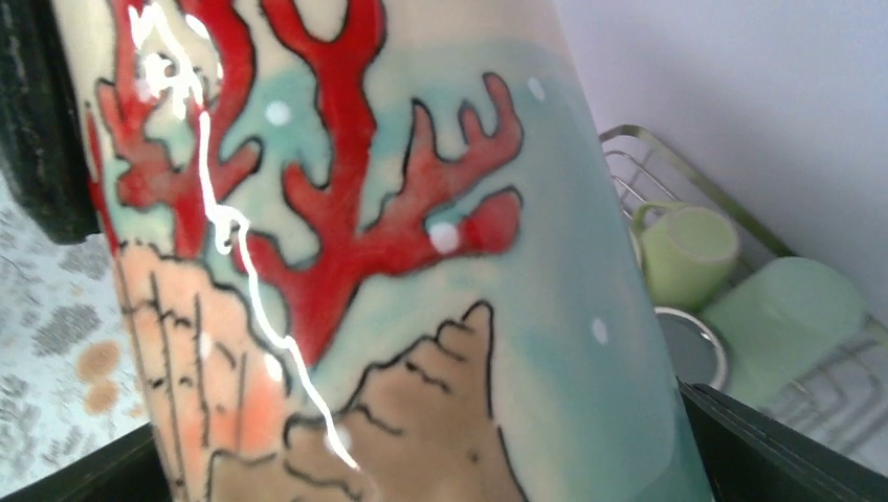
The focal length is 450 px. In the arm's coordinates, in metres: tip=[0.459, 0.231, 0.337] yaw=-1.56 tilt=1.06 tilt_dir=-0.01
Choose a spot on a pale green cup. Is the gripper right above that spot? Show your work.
Pale green cup: at (689, 243)
Where the gripper would land: (455, 414)
Error right in the picture ≈ 0.189 m
Error up in the picture ≈ 0.187 m
Picture right, in the arm's axes = (cos(yaw), sin(yaw)) = (cos(-1.56), sin(-1.56)) = (0.011, -1.000)
Picture up, in the arm's axes = (-sin(yaw), cos(yaw)) = (1.000, 0.011)
Move = error right × picture right + error up × picture up = 0.189 × (0.011, -1.000) + 0.187 × (1.000, 0.011) = (0.189, -0.187) m
Goal = tip + move = (0.459, 0.231) + (0.189, -0.187) = (0.648, 0.044) m
Distance to move = √(0.189² + (-0.187)²) = 0.266 m
Lined up (within 0.02 m)? 0.266 ≥ 0.02, so no
